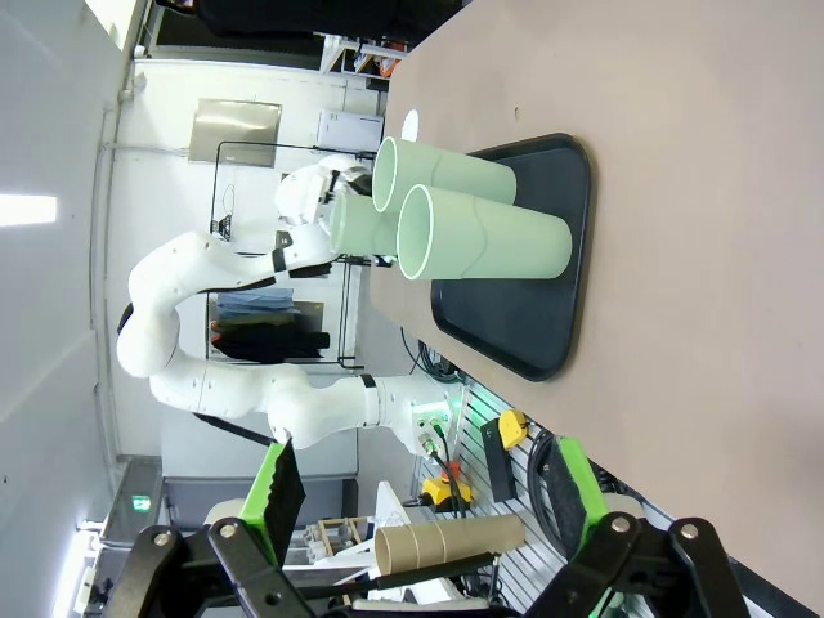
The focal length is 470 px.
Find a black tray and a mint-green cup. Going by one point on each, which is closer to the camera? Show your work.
Black tray: pixel (516, 321), depth ≈ 53.7 cm
Mint-green cup: pixel (456, 234), depth ≈ 38.7 cm
Depths: 38.7 < 53.7
Answer: mint-green cup
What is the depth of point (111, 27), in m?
2.82
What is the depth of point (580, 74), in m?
0.42
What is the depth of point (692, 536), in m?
0.09
